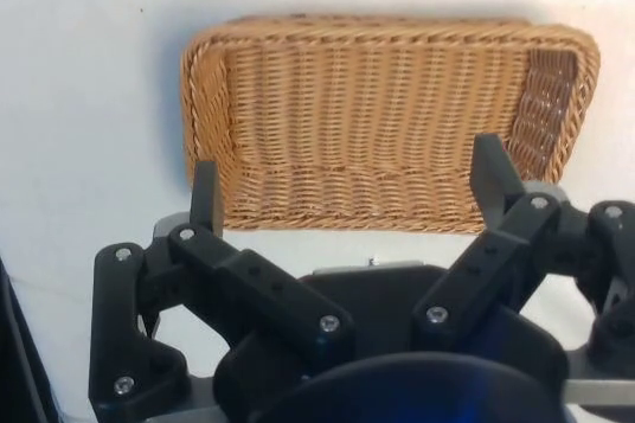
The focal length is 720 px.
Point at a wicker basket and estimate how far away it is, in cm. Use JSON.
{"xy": [339, 122], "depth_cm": 60.1}
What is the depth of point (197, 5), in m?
0.545
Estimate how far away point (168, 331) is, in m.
0.823
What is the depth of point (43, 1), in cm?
54.4
